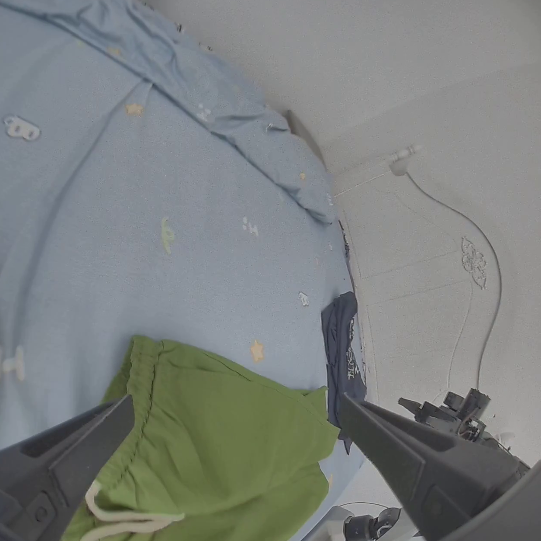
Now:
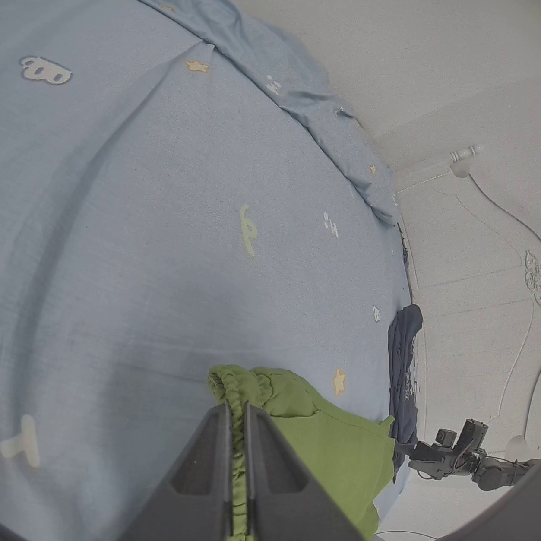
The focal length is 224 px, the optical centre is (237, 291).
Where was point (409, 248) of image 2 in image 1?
[351, 242]
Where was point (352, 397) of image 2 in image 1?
[274, 365]
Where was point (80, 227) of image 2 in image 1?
[52, 239]
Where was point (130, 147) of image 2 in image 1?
[80, 184]
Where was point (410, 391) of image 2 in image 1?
[355, 370]
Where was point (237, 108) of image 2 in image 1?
[166, 140]
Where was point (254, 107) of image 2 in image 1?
[182, 136]
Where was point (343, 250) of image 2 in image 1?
[263, 246]
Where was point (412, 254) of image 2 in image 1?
[354, 248]
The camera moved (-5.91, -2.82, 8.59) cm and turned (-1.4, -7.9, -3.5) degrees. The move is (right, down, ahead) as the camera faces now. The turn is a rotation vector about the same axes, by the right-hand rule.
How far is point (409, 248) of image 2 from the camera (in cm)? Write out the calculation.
Match in image 1: (351, 242)
Lens distortion: too large to triangulate
Estimated depth ≈ 87.6 cm
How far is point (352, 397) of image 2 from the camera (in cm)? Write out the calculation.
Match in image 1: (274, 365)
Lens distortion: too large to triangulate
Estimated depth ≈ 28.9 cm
